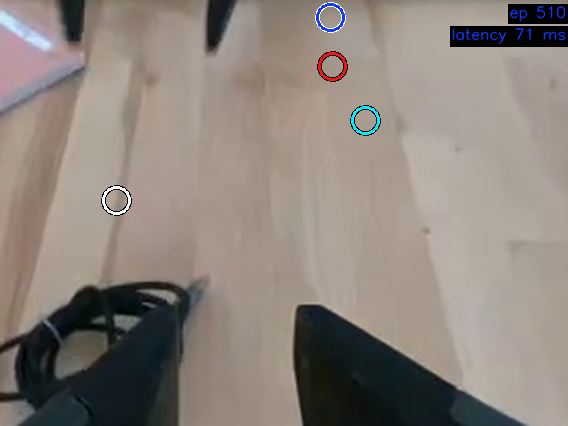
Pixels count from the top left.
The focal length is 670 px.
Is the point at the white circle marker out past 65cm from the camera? no
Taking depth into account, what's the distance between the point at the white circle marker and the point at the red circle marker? Approximately 21.1cm.
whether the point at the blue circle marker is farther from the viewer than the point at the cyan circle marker yes
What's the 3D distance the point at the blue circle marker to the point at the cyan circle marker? Roughly 13.5cm.
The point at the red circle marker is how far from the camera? Estimated at 52.6cm.
